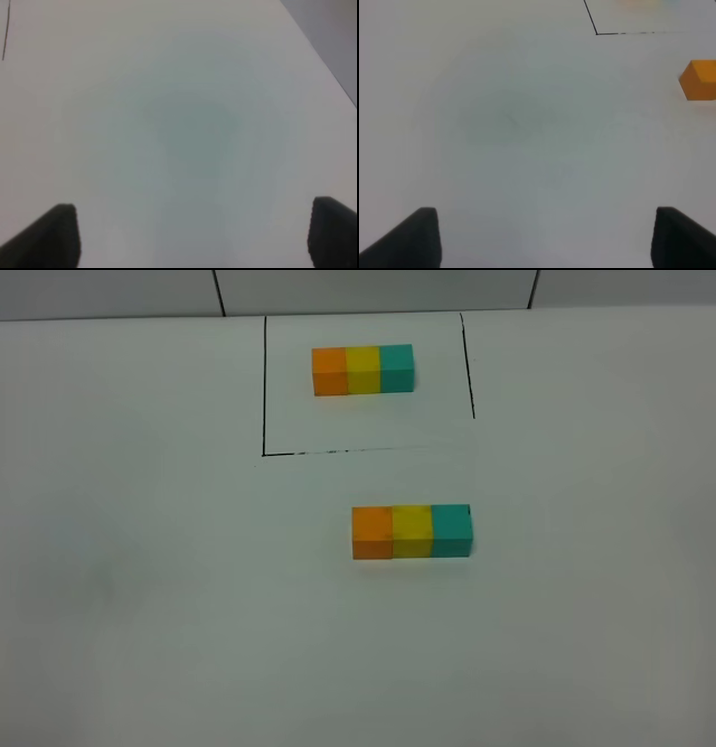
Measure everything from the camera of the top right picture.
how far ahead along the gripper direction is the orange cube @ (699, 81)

Around 12.7 in.

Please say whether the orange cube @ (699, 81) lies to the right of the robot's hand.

Yes.

